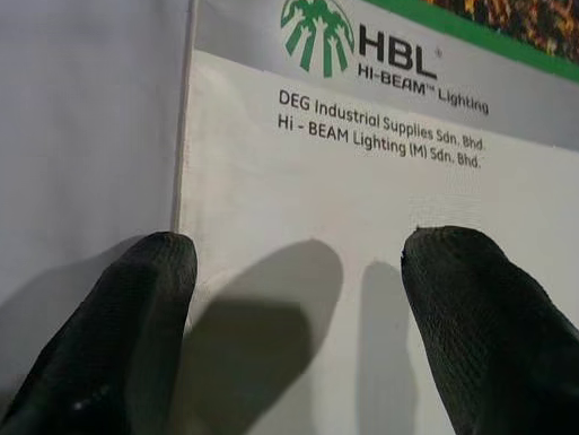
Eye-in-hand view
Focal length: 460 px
**Question:** Tell me the distance from the viewpoint to the spot at pixel x=323, y=313. Give it in cm. Tell me briefly.
**Answer:** It's roughly 12 cm from the lens.

**Question:** Depth reading at the spot at pixel x=219, y=38 (cm)? Tell me briefly.
**Answer:** Roughly 12 cm from the viewpoint.

**Question:** What distance is the spot at pixel x=50, y=140 from the camera at (cm)? Tell me briefly.
**Answer:** About 10 cm from the camera.

**Question:** The spot at pixel x=69, y=24 — depth (cm)? Tell me briefly.
**Answer:** Depth: 11 cm.

**Question:** Estimate the camera's range to the spot at pixel x=20, y=140. Give it in cm. Tell me briefly.
**Answer:** Roughly 10 cm.

**Question:** Judging from the image, how far is the spot at pixel x=233, y=14 from the spot at pixel x=50, y=140 (cm)? Tell me briefly.
**Answer:** The distance is about 6 cm.

**Question:** What depth does the camera see the spot at pixel x=233, y=14 at (cm)? Tell me briefly.
**Answer:** I'd estimate 13 cm.

